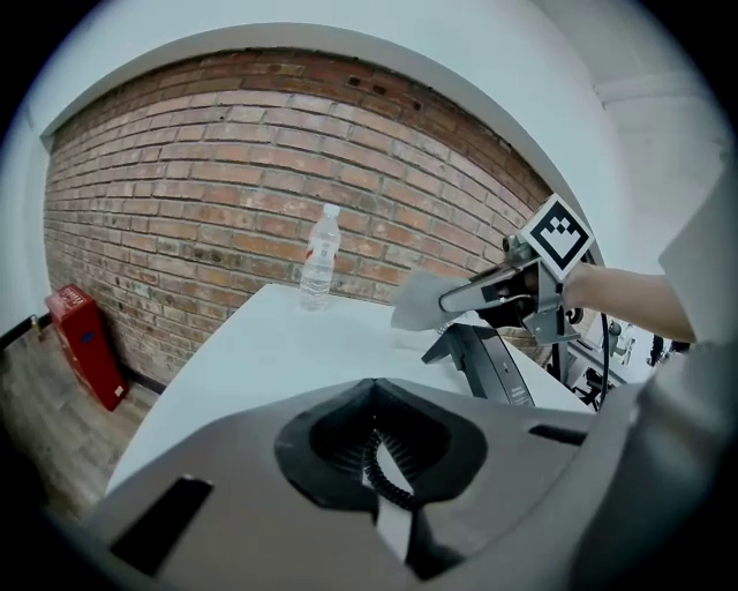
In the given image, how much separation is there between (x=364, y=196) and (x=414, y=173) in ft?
0.538

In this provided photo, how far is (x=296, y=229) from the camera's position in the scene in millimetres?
426

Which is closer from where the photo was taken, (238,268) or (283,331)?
(283,331)

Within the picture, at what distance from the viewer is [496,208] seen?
518 mm

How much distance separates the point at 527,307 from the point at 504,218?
0.575m

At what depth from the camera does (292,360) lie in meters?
0.225

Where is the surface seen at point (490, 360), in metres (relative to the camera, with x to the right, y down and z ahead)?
(0.176, 0.098, 0.219)

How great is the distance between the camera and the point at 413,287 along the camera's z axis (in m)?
0.248

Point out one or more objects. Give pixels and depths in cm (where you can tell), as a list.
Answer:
- cloth [415,301]: 25.1 cm
- cord [371,457]

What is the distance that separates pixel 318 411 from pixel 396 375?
0.706 feet

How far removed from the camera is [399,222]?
18.70 inches

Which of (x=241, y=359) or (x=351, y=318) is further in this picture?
(x=351, y=318)

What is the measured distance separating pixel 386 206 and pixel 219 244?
0.484 m

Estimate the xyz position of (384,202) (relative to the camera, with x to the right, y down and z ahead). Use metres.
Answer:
(0.037, -0.255, 0.448)

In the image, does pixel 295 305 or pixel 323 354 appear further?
pixel 295 305

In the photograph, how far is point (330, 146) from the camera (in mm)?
368

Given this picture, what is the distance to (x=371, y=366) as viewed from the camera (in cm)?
26.5

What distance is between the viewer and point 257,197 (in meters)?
0.375
